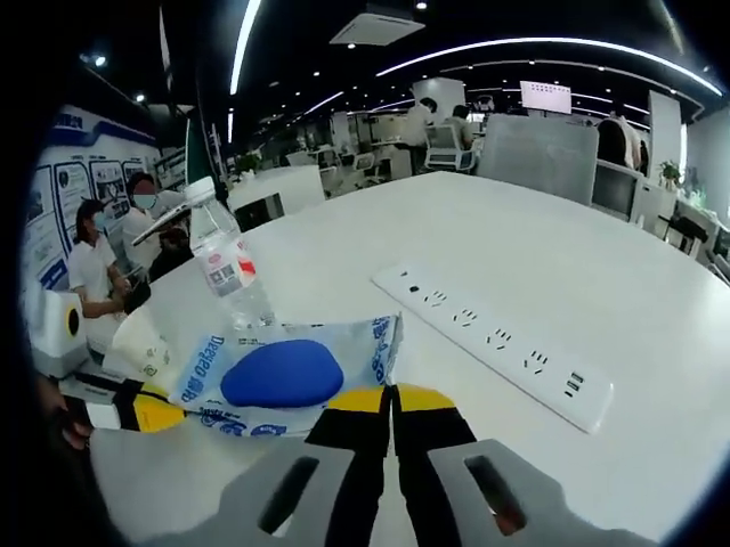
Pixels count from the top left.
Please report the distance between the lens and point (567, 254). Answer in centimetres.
~31.6 centimetres
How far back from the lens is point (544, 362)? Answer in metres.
~0.176 metres
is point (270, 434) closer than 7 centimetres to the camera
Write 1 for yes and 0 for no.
0
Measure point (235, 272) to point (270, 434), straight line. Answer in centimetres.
~15.5 centimetres
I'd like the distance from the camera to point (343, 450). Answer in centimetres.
~6.4 centimetres
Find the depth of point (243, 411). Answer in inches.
~6.2 inches
